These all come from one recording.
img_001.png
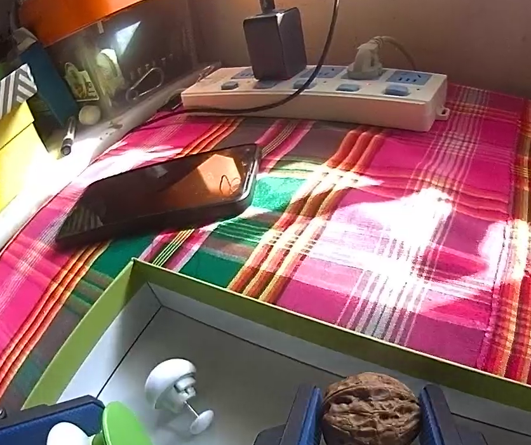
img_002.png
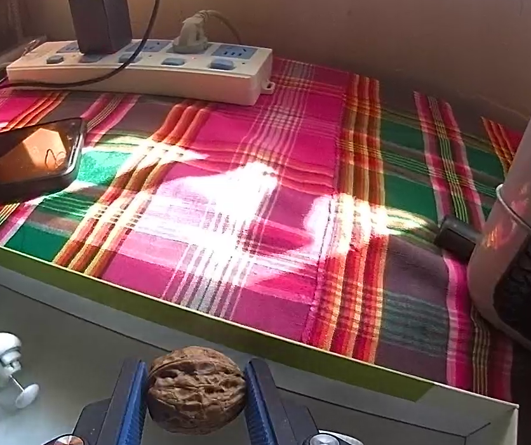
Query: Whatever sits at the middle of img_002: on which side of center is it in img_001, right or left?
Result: right
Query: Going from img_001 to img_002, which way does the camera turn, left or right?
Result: right
